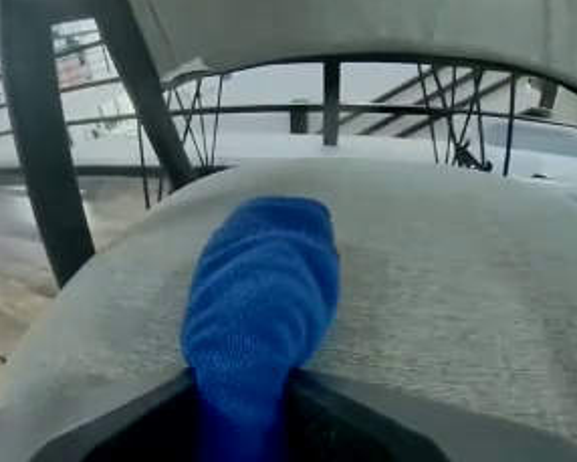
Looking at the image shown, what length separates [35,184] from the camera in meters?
0.15

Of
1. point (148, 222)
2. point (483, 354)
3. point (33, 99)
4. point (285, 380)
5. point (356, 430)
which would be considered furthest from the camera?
point (148, 222)

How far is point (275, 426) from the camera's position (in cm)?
8.7

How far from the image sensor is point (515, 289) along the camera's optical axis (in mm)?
148

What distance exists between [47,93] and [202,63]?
166 mm

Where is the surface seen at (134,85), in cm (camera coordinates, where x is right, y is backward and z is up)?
(-13.1, -22.7, 12.7)

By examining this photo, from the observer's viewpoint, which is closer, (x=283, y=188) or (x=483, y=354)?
(x=483, y=354)

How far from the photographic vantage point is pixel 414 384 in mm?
110

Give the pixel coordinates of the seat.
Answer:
(543, 291)

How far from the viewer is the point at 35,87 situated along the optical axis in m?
0.14

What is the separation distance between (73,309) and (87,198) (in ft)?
4.13

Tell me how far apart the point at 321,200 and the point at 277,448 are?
17.4 cm

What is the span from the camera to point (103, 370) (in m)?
0.11

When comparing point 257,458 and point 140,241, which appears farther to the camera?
point 140,241

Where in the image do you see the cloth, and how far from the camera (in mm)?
[253, 313], 102 mm

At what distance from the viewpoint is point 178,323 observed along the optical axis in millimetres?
136

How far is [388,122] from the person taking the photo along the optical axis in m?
2.27

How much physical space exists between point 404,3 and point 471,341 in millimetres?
351

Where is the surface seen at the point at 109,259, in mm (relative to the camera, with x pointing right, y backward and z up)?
(-117, -181, -20)
